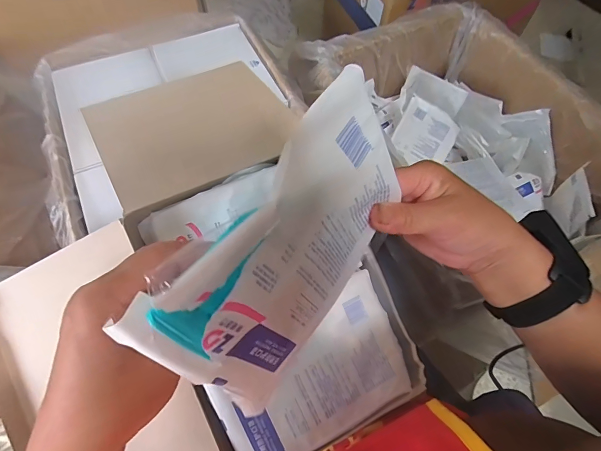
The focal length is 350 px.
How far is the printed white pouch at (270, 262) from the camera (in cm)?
20.4
